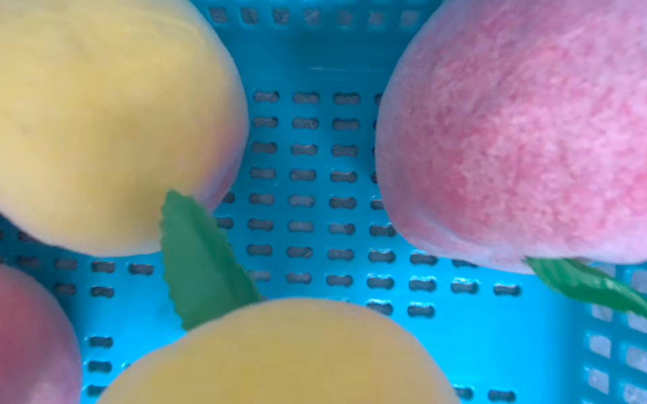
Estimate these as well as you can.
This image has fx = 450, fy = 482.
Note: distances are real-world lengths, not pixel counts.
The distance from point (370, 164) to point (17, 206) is 111 mm.
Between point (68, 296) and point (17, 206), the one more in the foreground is point (17, 206).
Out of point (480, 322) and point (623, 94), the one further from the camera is point (480, 322).
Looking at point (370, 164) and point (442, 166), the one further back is point (370, 164).
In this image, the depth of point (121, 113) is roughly 94 mm.
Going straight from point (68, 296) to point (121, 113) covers 105 mm.
